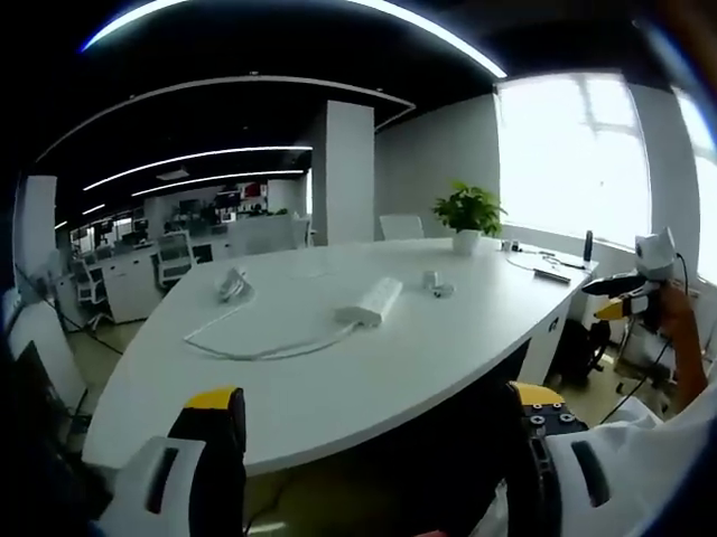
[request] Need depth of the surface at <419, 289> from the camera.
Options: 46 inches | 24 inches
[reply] 24 inches
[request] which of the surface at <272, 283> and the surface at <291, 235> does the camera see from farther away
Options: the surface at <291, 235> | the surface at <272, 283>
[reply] the surface at <291, 235>
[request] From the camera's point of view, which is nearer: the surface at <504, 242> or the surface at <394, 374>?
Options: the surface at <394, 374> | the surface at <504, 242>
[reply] the surface at <394, 374>
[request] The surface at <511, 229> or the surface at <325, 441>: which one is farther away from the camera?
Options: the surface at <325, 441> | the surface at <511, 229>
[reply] the surface at <511, 229>
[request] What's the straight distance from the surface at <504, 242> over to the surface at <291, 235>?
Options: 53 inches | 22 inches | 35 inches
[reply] 53 inches
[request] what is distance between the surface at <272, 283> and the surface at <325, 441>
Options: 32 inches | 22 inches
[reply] 22 inches
